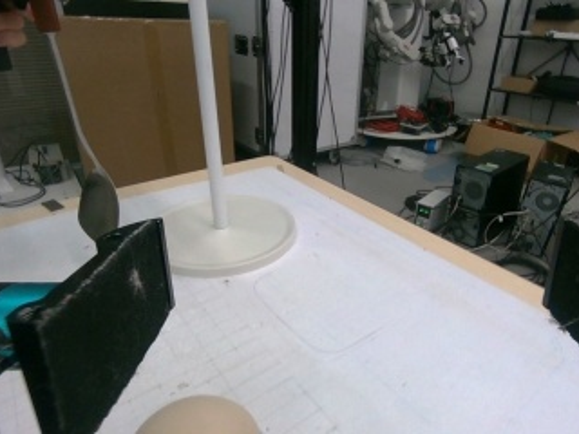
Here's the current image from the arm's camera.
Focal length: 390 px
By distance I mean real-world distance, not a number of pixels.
- the point at (x=480, y=94) / the point at (x=353, y=176) distance: 1.45 m
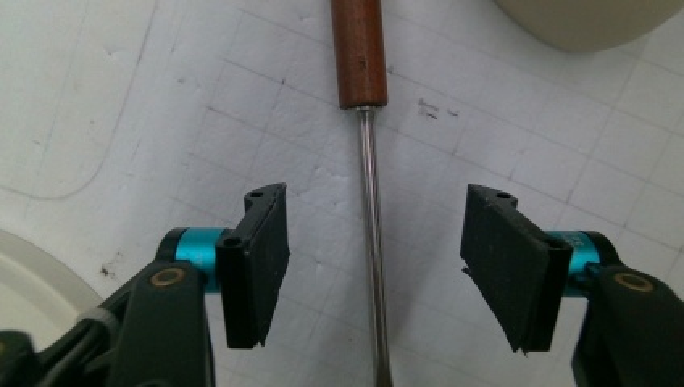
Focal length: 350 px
- the point at (x=576, y=37) / the point at (x=320, y=183) distance: 0.10 m
